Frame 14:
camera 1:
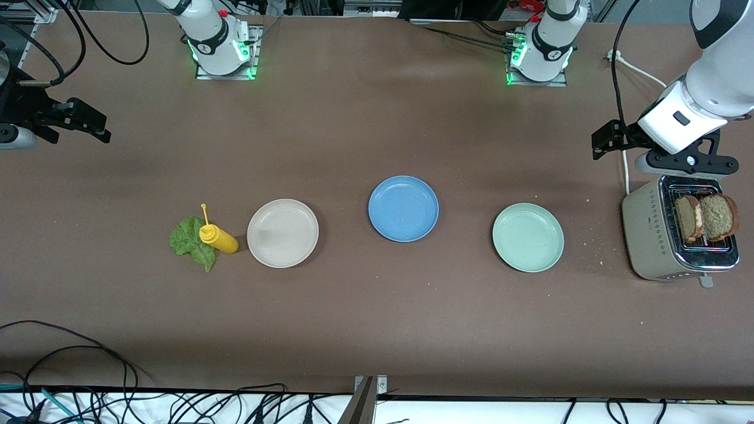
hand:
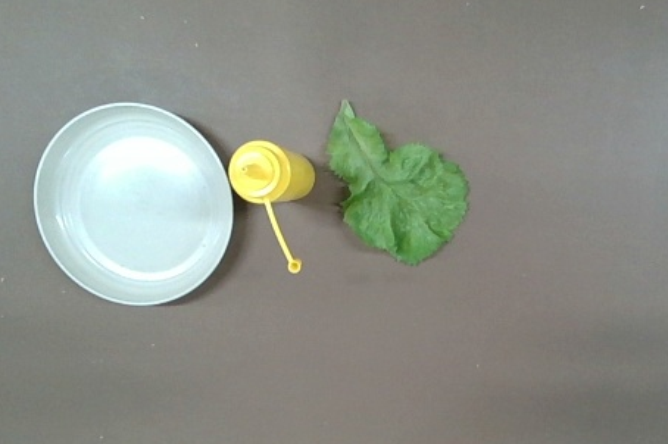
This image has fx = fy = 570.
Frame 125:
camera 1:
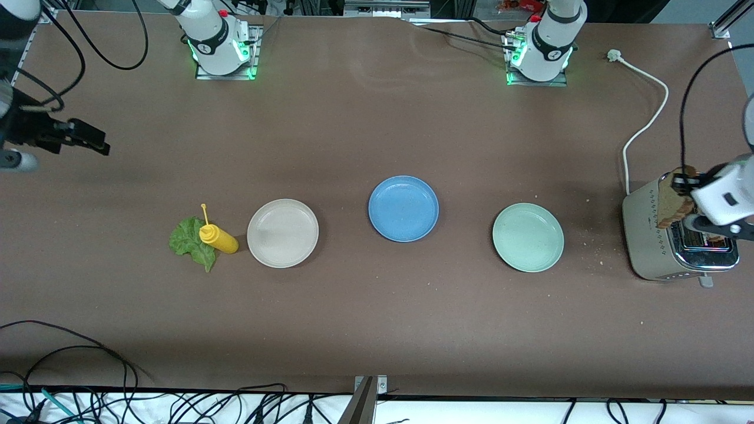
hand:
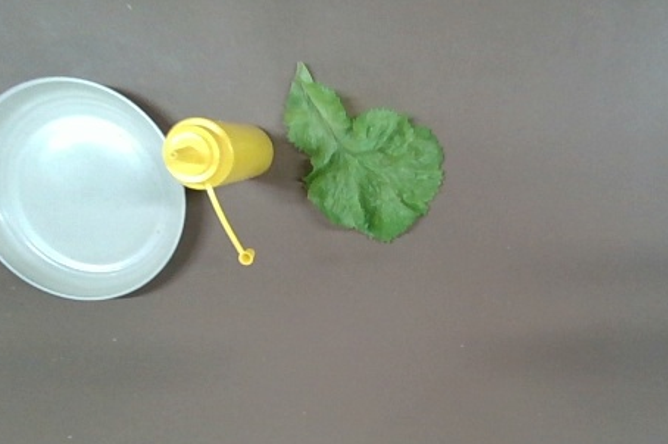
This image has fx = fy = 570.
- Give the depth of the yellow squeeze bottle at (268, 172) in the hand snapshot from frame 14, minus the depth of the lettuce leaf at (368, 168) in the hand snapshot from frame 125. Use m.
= -0.08
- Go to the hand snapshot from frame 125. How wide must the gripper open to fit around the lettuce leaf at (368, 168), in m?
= 0.10
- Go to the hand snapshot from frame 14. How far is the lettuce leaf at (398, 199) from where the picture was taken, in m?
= 0.56
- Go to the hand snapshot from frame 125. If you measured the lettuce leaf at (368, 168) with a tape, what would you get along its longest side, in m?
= 0.15
